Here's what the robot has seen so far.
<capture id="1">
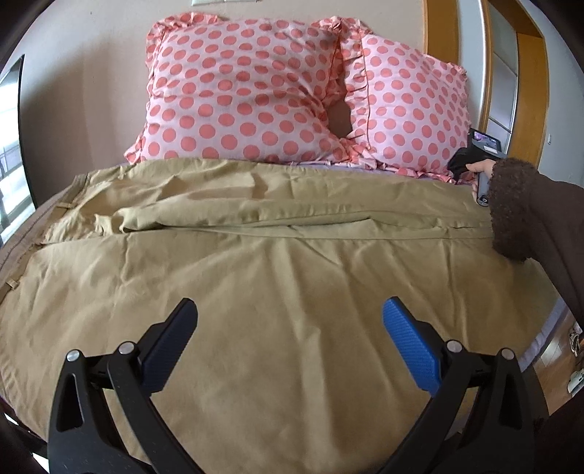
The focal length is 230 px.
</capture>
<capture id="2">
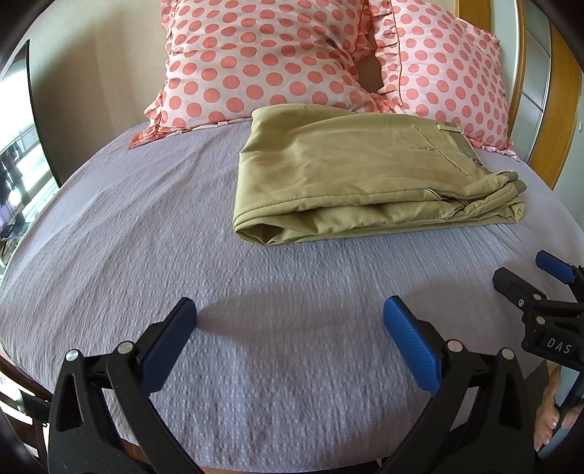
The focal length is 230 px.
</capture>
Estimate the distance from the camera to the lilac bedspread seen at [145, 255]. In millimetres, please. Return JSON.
{"value_mm": 141}
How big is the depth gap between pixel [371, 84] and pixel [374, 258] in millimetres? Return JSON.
{"value_mm": 287}
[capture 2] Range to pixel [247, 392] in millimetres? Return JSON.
{"value_mm": 85}
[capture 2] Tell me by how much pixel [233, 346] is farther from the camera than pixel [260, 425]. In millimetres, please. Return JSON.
{"value_mm": 28}
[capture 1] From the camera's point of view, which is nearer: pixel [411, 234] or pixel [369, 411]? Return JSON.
{"value": "pixel [369, 411]"}
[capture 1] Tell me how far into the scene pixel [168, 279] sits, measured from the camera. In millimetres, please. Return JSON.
{"value_mm": 158}
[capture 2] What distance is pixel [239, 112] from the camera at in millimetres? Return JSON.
{"value_mm": 324}
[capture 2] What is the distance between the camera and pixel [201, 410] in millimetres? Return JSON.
{"value_mm": 76}
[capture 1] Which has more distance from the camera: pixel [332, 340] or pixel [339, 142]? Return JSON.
{"value": "pixel [339, 142]"}
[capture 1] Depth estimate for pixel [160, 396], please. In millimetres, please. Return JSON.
{"value_mm": 85}
